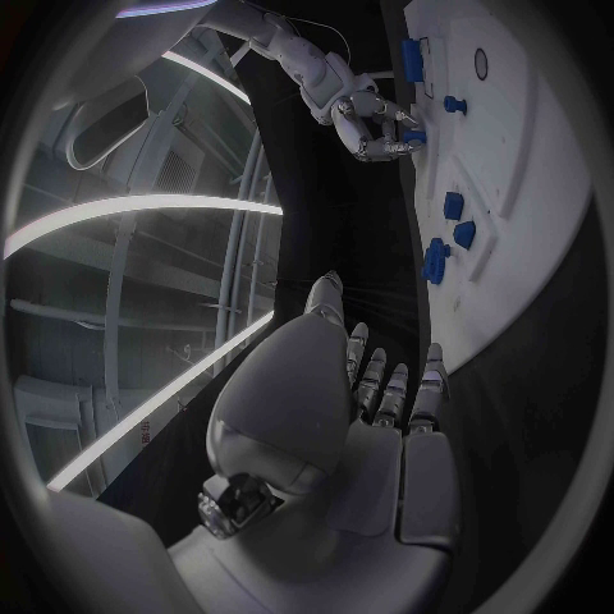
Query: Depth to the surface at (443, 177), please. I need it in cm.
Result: About 16.3 cm from the camera.
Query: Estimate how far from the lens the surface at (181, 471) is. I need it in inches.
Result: It's about 21.1 in away.
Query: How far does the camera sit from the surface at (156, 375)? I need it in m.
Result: It's about 1.838 m away.
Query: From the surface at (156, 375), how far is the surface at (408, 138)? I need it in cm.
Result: Roughly 303.0 cm in a straight line.
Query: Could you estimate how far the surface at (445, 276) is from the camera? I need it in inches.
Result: 7.3 in from the camera.
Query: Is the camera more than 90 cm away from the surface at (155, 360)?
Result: yes
